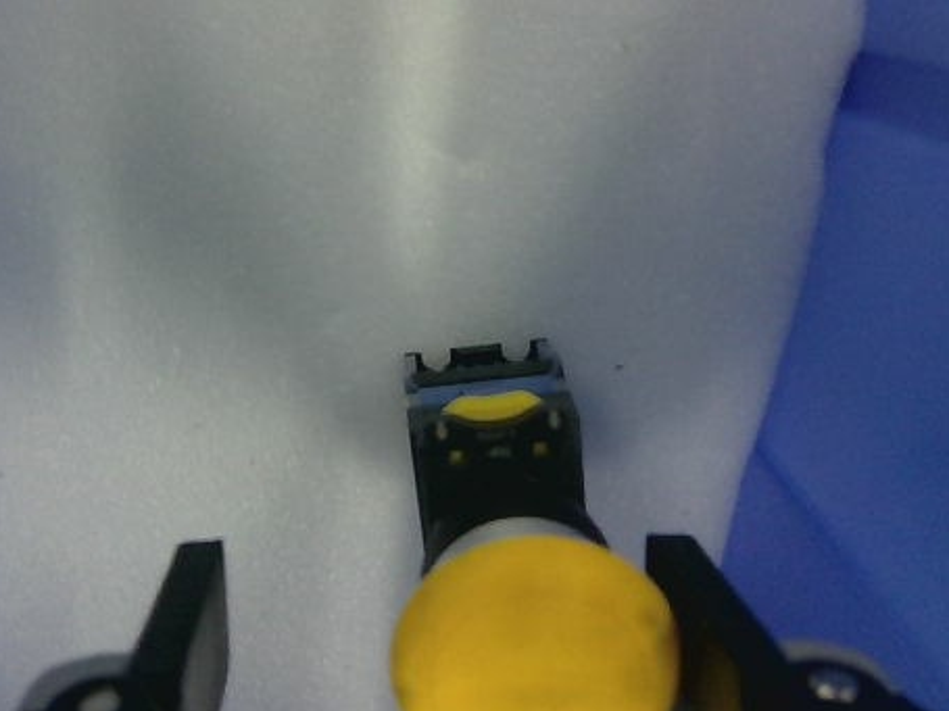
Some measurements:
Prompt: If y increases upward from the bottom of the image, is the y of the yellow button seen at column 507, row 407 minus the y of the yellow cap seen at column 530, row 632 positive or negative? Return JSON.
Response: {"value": "positive"}

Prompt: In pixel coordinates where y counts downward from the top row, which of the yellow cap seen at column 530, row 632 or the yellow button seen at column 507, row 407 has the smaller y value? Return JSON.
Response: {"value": "the yellow button"}

